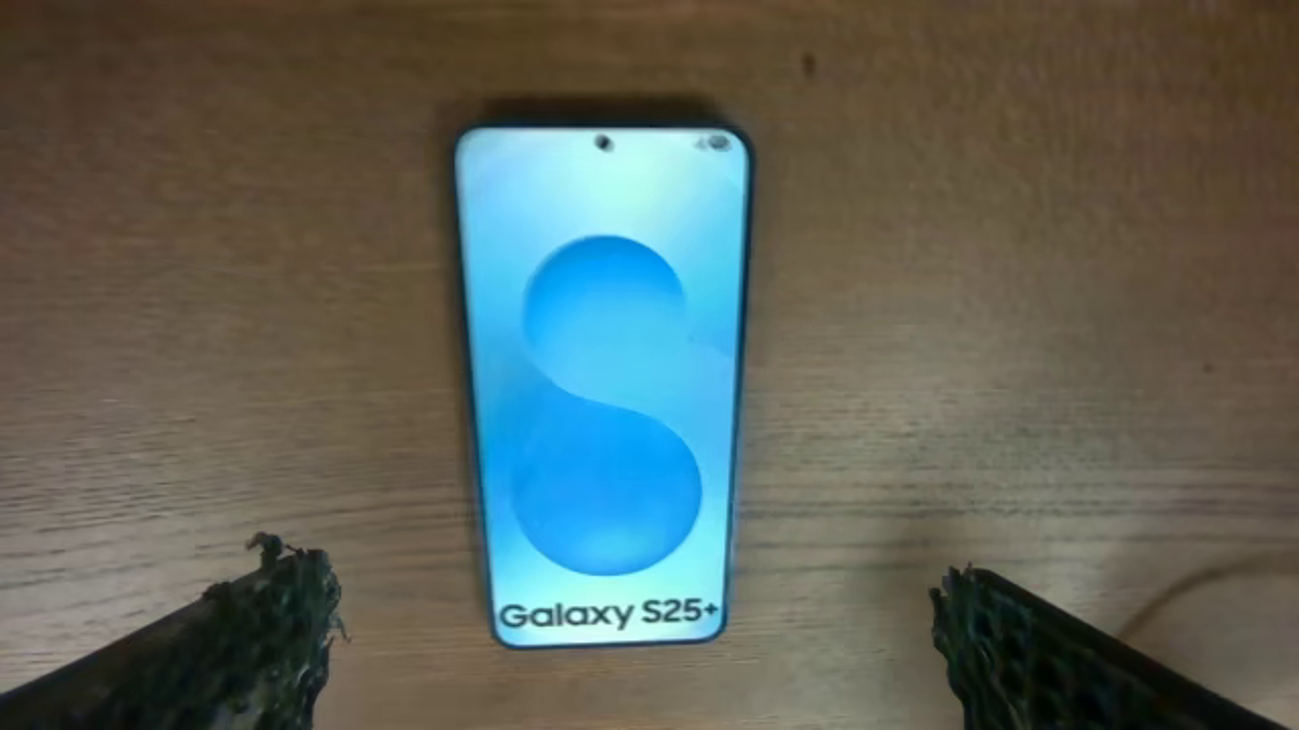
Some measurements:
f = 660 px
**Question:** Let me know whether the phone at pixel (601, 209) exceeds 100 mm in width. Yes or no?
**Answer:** no

